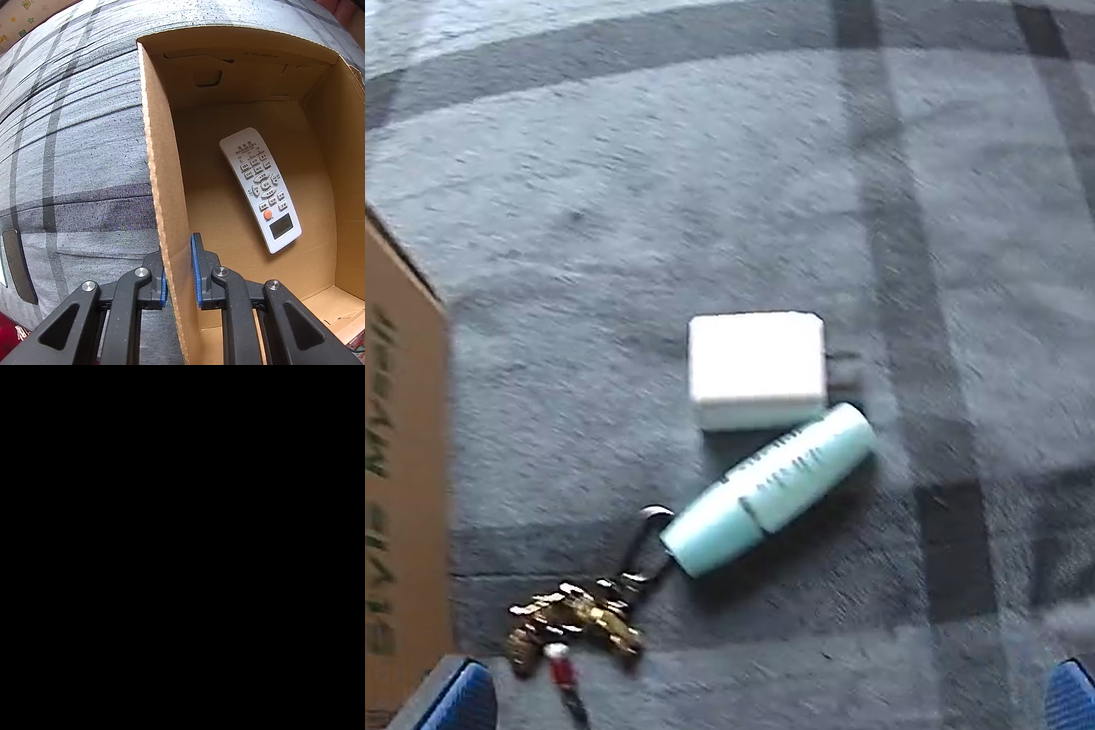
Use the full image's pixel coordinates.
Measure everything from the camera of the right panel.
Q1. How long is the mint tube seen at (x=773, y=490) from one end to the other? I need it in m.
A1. 0.088 m or so.

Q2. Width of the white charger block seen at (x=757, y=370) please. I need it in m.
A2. Looks like 0.053 m.

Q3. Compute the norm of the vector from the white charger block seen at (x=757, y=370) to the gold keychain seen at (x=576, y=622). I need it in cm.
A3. They're about 11.9 cm apart.

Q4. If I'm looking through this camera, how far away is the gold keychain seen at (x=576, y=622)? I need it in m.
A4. The camera is 0.249 m from the gold keychain seen at (x=576, y=622).

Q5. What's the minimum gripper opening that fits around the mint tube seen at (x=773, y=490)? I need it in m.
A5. Something like 0.029 m.

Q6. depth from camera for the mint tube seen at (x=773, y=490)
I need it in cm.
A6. Looks like 24.3 cm.

